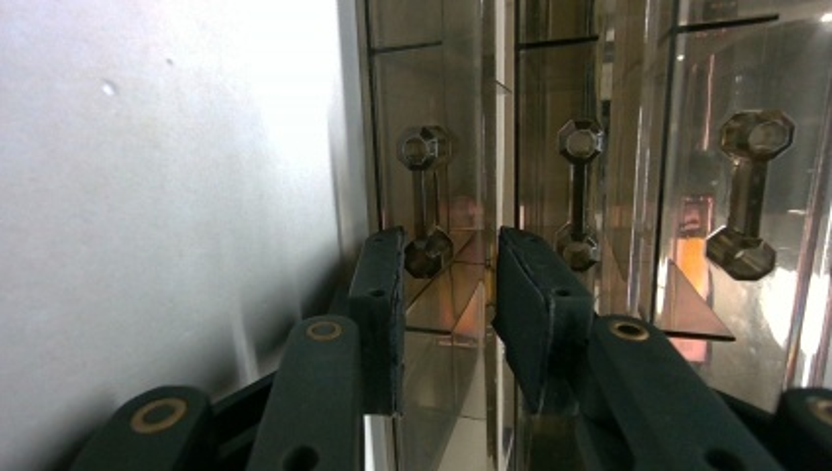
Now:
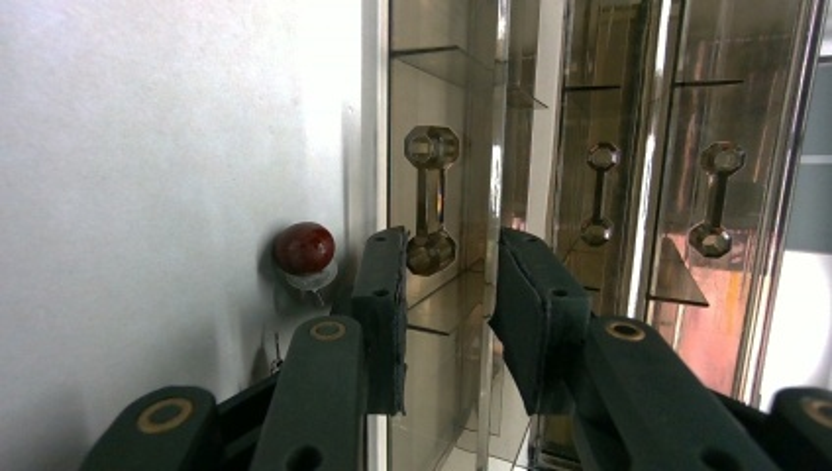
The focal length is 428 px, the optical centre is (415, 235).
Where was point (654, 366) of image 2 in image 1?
on the gripper
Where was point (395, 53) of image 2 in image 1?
moved
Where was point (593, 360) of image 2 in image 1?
on the gripper
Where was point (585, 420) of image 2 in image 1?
on the gripper
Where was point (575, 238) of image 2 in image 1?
hidden
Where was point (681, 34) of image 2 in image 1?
out of view
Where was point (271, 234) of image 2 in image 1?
moved
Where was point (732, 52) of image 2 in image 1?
out of view
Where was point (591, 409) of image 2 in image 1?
on the gripper
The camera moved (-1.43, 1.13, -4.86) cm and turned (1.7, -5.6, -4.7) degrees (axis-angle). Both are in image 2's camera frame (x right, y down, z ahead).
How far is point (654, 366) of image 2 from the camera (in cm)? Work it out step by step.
In image 1: it moves with the camera, so can't triangulate
Estimated depth ≈ 5.6 cm
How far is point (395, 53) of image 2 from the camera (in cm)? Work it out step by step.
In image 1: it moved, so can't triangulate
Estimated depth ≈ 9.5 cm
